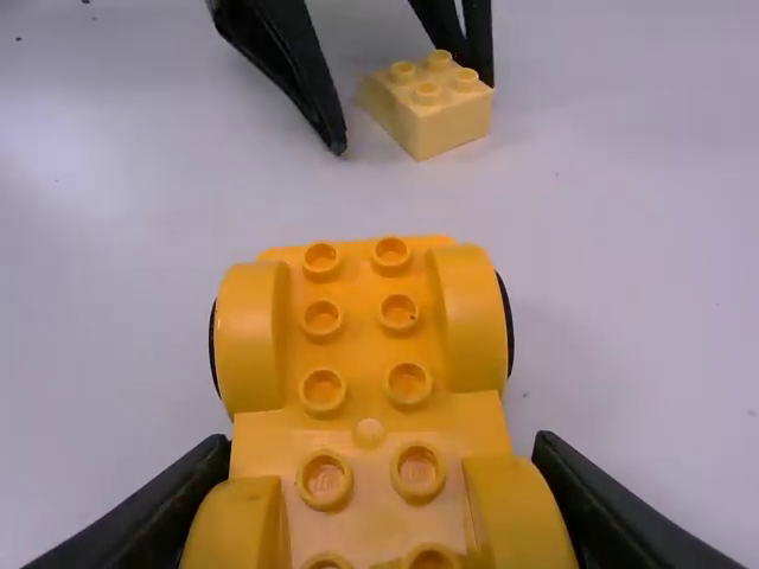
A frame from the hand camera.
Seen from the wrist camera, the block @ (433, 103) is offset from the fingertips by 0.7 in to the right.
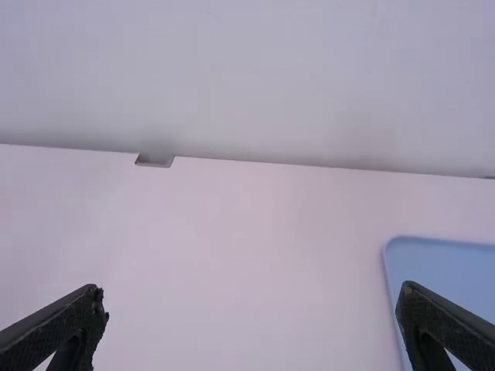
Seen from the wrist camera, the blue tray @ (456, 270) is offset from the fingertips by 10.0 in to the right.
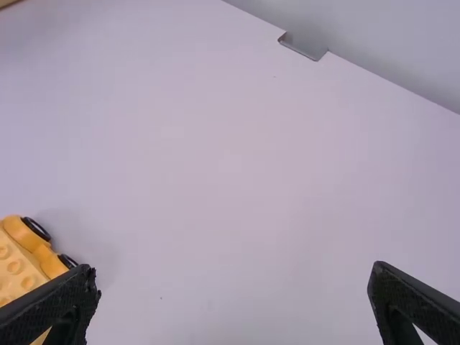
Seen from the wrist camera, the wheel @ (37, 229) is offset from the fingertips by 6.1 in to the left.
